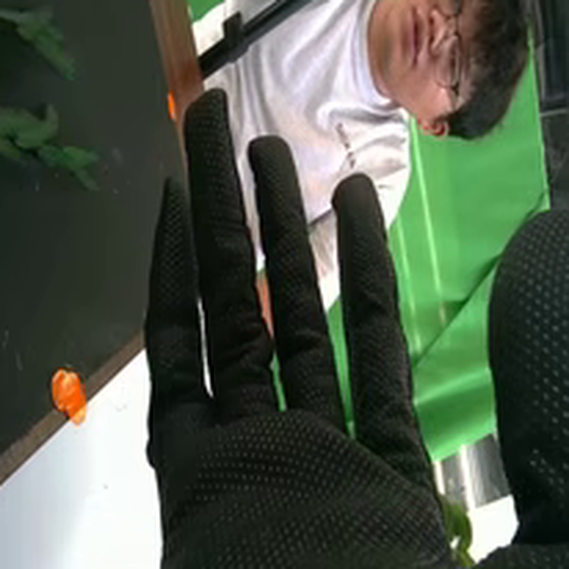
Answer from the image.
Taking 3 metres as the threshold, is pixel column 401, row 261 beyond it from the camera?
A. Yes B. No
B
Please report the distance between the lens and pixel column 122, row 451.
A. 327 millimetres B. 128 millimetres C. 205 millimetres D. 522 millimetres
C
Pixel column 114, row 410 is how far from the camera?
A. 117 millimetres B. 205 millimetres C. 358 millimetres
B
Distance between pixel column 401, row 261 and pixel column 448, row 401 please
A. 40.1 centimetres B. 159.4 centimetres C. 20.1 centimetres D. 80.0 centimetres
A
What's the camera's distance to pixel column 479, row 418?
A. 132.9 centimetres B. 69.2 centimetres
A
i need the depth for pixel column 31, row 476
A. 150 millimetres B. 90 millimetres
A
